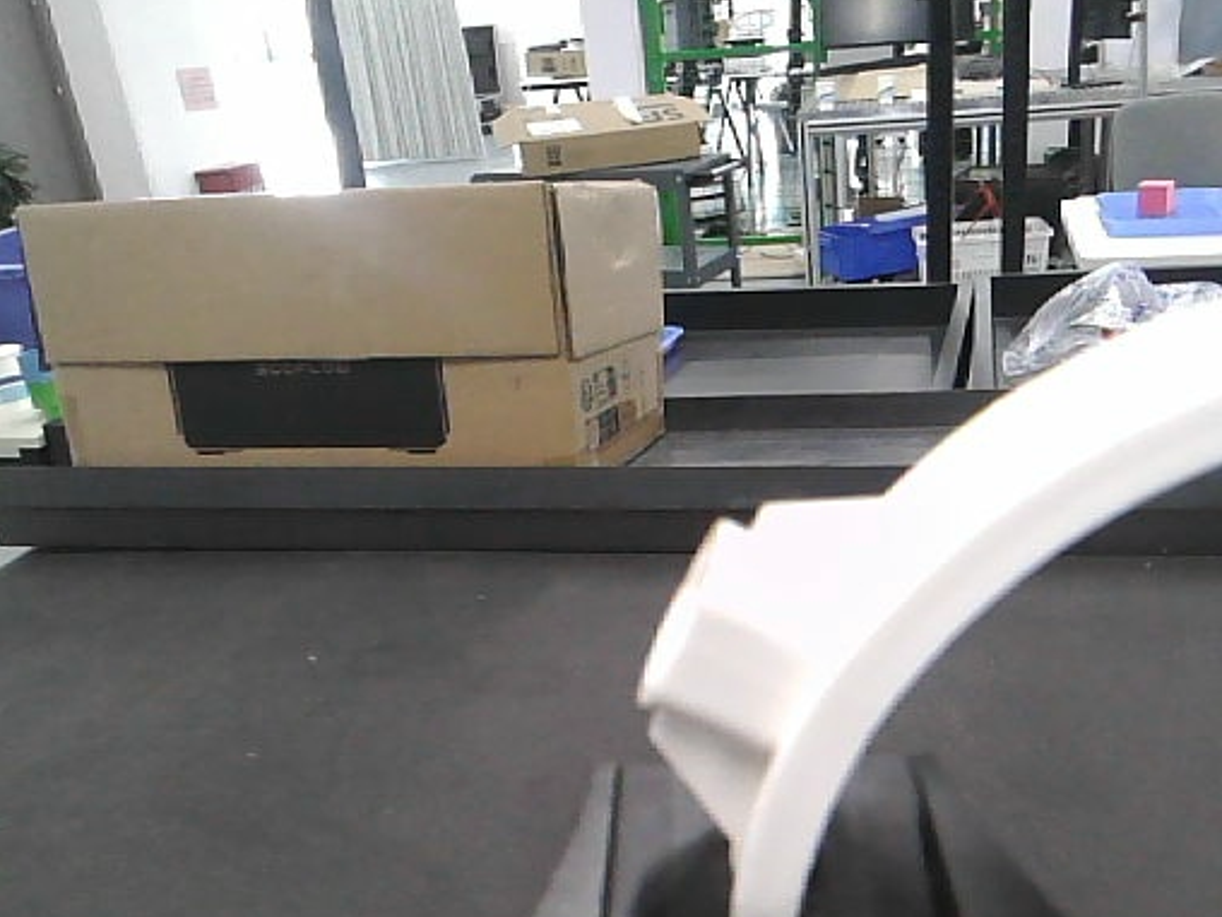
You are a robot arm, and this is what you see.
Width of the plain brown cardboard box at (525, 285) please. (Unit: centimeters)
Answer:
21.6 cm
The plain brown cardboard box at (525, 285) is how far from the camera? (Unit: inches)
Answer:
35.8 in
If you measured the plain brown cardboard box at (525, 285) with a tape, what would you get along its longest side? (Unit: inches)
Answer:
20.2 in
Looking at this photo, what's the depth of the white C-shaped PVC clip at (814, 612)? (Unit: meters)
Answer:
0.087 m
